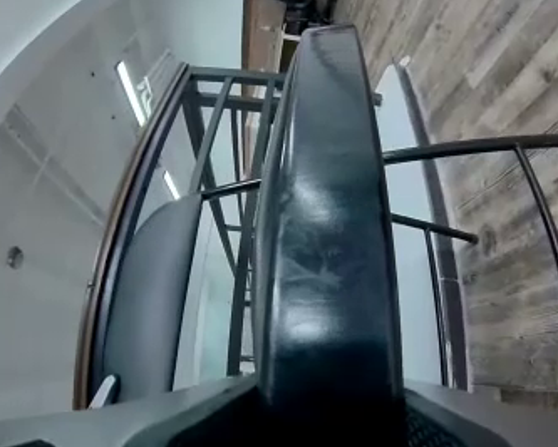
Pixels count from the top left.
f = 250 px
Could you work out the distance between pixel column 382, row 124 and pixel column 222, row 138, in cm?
570.2 centimeters.
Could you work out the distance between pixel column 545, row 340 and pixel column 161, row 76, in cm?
539.7 centimeters.
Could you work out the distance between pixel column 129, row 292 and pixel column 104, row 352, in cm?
17.1 centimeters.
